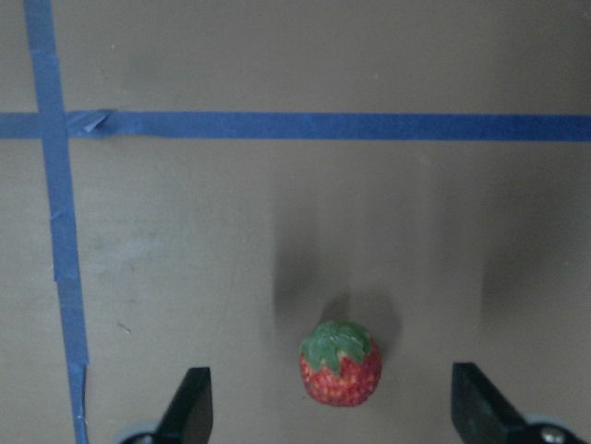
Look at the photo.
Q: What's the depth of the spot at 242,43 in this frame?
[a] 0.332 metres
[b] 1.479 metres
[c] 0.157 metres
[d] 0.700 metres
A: [c]
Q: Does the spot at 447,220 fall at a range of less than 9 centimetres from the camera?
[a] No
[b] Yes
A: [a]
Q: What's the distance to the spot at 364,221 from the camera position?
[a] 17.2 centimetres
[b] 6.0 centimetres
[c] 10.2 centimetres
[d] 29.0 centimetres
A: [a]
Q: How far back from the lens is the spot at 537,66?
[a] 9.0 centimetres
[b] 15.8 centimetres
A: [b]
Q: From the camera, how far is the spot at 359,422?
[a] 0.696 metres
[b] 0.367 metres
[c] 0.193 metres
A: [c]
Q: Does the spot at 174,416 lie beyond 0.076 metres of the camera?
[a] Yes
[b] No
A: [a]
